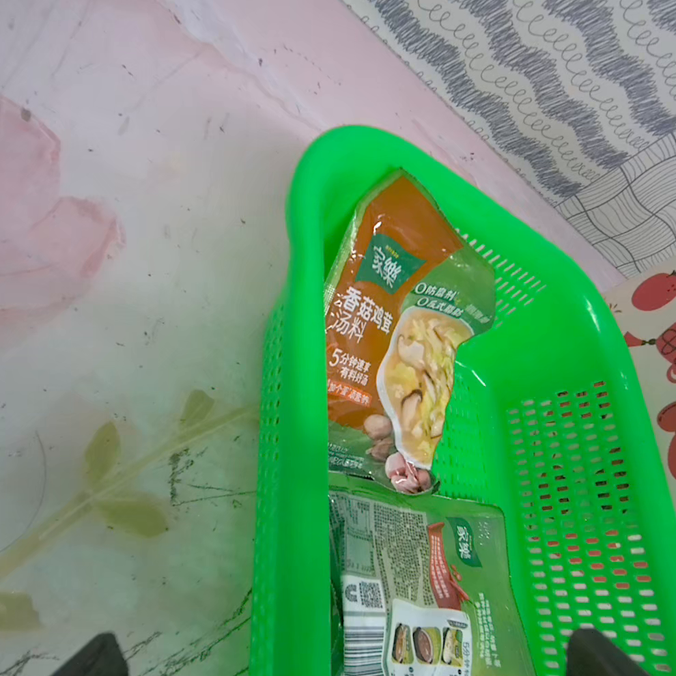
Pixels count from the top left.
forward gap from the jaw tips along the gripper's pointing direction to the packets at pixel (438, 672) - 3.5 inches
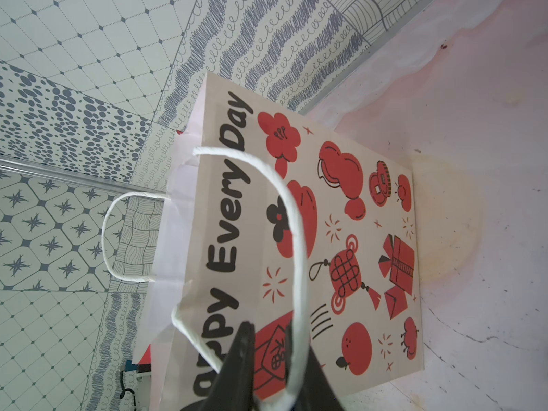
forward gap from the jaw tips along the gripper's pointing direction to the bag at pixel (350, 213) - 4.7 inches
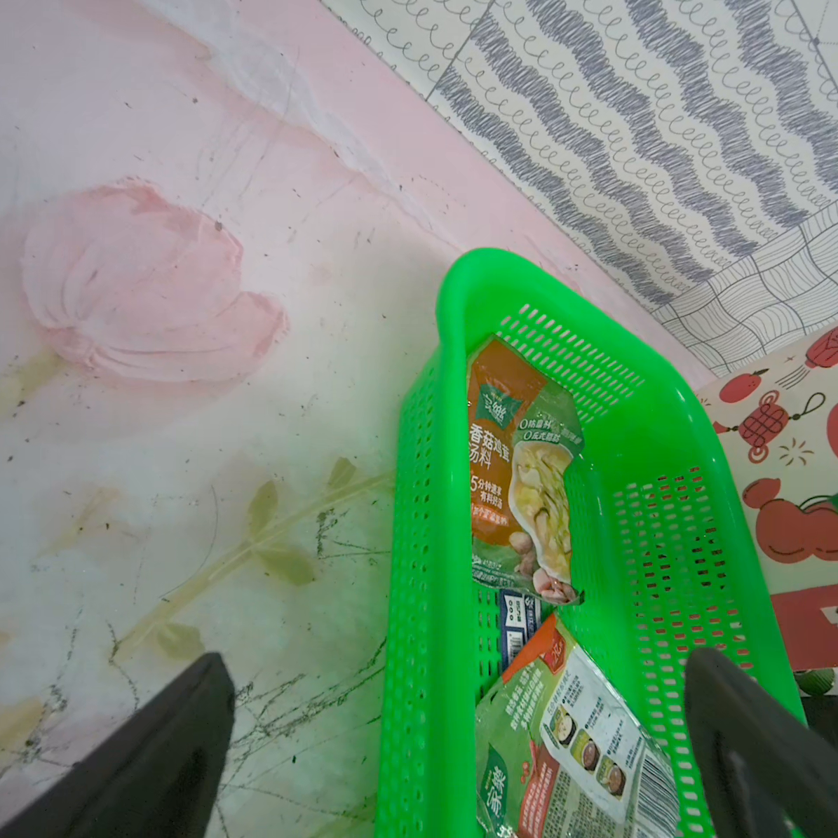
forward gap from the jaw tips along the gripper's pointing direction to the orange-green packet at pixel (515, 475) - 7.7 inches
